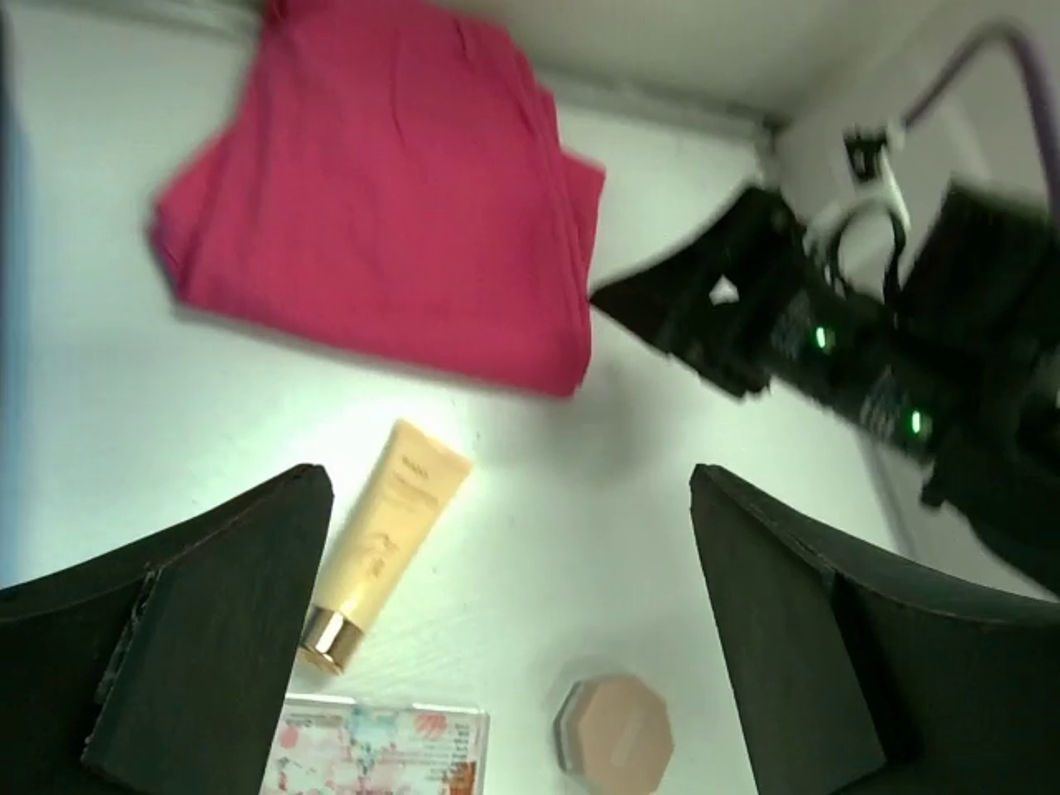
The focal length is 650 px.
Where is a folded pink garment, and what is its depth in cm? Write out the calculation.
Position in the image: (390, 183)
Edge pixels: (217, 137), (596, 225)
Span in the image = sqrt((596 - 217)^2 + (225 - 137)^2) = 389 px
Physical span: about 26.8 cm
Depth = focal length * physical span / span in the image = 650 * 26.8 / 389 = 44.8 cm
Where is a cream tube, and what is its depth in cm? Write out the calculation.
Position in the image: (385, 539)
Edge pixels: (301, 651), (438, 440)
Span in the image = sqrt((438 - 301)^2 + (651 - 440)^2) = 252 px
Physical span: about 14.2 cm
Depth = focal length * physical span / span in the image = 650 * 14.2 / 252 = 36.6 cm
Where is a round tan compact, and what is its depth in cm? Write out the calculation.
Position in the image: (616, 732)
Edge pixels: (555, 734), (671, 734)
Span in the image = 671 - 555 = 116 px
Physical span: about 6.9 cm
Depth = focal length * physical span / span in the image = 650 * 6.9 / 116 = 38.7 cm
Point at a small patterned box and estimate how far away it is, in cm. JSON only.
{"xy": [381, 754], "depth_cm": 32.2}
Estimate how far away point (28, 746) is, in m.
0.063
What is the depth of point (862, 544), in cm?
9.6
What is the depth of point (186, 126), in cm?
39.7
